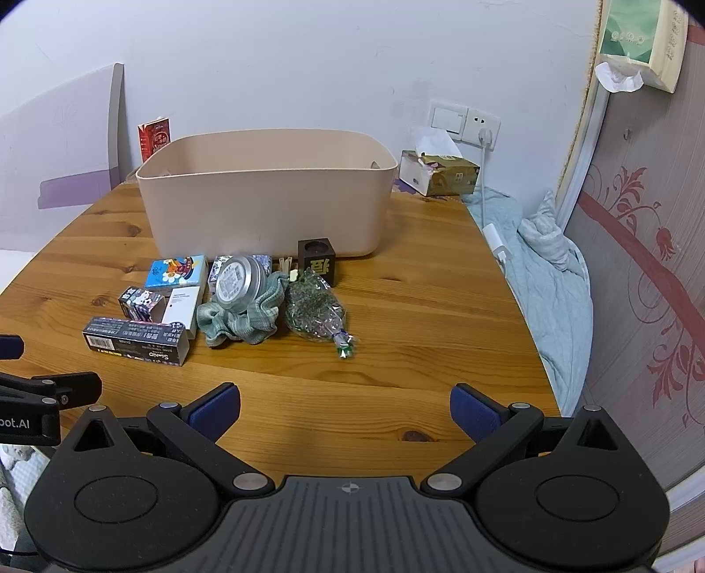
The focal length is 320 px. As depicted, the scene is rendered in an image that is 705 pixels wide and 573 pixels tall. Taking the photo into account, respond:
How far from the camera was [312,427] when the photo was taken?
0.236 m

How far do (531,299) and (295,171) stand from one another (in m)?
0.469

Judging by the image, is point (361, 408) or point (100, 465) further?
point (361, 408)

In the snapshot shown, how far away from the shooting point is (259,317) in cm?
26.4

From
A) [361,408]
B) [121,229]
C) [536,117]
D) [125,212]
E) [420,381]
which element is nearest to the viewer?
[361,408]

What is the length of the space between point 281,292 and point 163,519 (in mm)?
241

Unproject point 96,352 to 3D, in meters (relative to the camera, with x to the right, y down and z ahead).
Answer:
(-0.251, 0.041, 0.256)

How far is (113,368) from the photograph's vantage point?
24.7cm

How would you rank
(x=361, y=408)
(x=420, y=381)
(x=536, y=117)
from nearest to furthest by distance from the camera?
1. (x=361, y=408)
2. (x=420, y=381)
3. (x=536, y=117)

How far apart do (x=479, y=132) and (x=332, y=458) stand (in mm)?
762

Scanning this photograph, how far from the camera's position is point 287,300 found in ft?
0.971

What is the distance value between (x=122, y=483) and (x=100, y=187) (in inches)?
37.61

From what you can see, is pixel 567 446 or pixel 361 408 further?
pixel 361 408

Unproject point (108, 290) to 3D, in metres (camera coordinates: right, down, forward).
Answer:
(-0.290, -0.024, 0.320)

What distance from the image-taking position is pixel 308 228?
0.349 metres

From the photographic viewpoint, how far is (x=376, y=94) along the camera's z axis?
2.062 feet

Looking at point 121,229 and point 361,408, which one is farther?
point 121,229

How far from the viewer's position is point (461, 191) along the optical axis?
2.028 ft

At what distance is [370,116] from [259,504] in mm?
783

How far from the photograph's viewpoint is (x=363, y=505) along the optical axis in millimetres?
51

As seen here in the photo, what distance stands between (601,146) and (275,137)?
755mm

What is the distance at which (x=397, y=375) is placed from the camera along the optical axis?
281 millimetres

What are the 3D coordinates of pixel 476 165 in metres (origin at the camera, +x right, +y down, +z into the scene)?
(0.264, -0.300, 0.597)
